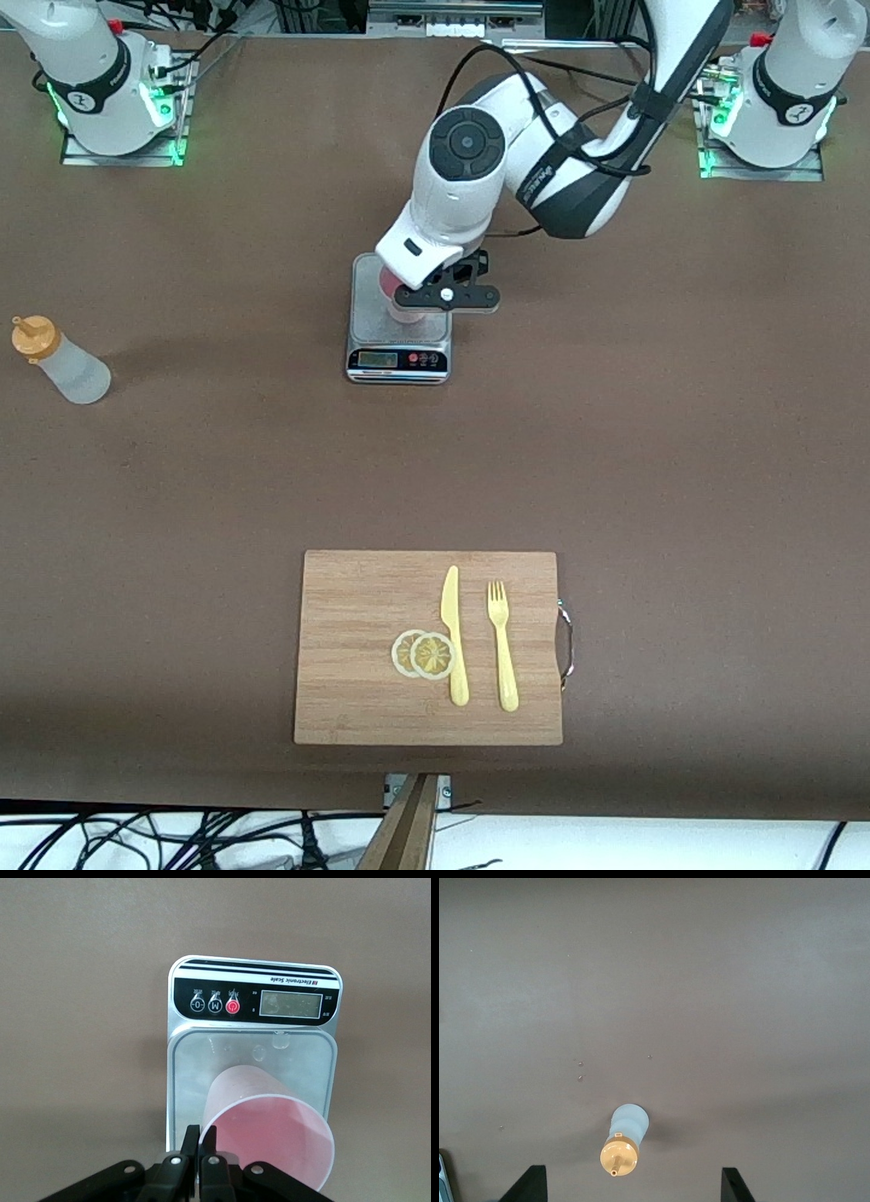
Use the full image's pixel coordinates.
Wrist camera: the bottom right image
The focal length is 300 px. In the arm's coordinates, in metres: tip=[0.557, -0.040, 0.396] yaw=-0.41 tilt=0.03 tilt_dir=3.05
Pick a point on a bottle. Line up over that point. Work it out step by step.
Bottle: at (629, 1125)
Where the gripper would land: (655, 1069)
Error right in the picture ≈ -0.039 m
Error up in the picture ≈ -0.076 m
Picture right, in the arm's axes = (cos(yaw), sin(yaw)) = (cos(-0.41), sin(-0.41)) = (0.917, -0.399)
Picture up, in the arm's axes = (-sin(yaw), cos(yaw)) = (0.399, 0.917)
Move = error right · picture right + error up · picture up = -0.039 · (0.917, -0.399) + (-0.076) · (0.399, 0.917) = (-0.066, -0.054) m
New position = tip + move = (0.557, -0.040) + (-0.066, -0.054) = (0.491, -0.094) m
Distance to move = √((-0.066)² + (-0.054)²) = 0.085 m
Lined up before the move (within 0.02 m)? 0.085 ≥ 0.02, so no
